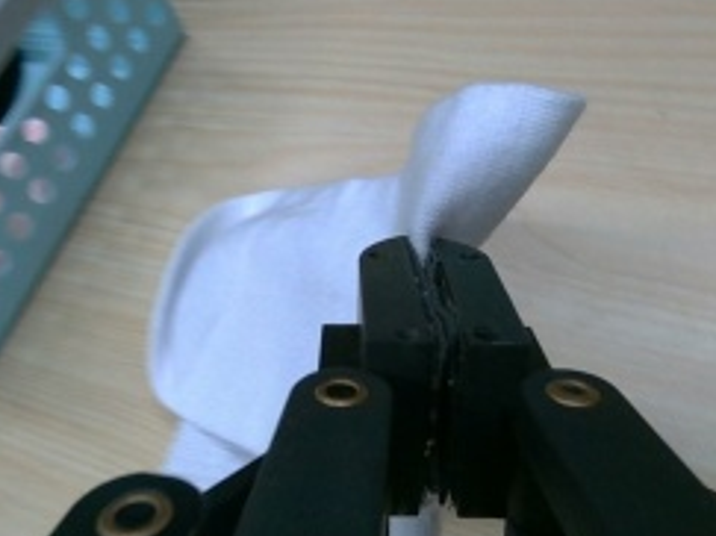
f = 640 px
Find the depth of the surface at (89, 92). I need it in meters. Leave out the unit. 0.239
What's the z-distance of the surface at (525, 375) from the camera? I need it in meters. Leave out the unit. 0.077
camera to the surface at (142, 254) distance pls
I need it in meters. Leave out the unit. 0.232
